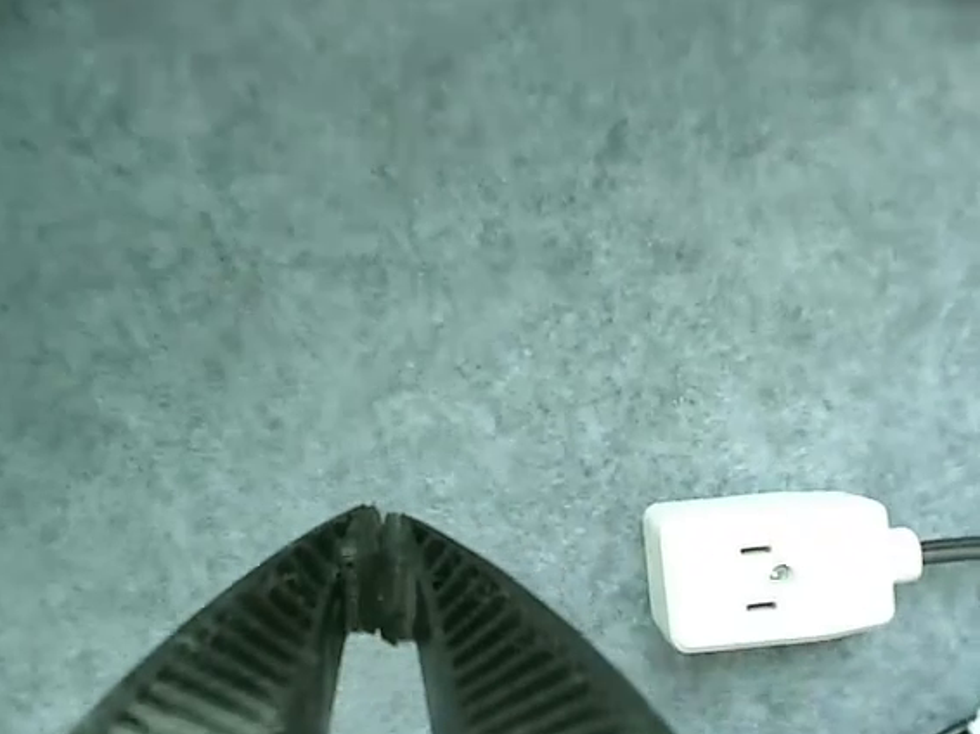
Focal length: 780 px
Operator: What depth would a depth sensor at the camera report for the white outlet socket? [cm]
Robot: 16.7 centimetres.
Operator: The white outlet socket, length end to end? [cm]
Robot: 6.0 centimetres.
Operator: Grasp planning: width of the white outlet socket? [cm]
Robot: 3.2 centimetres.
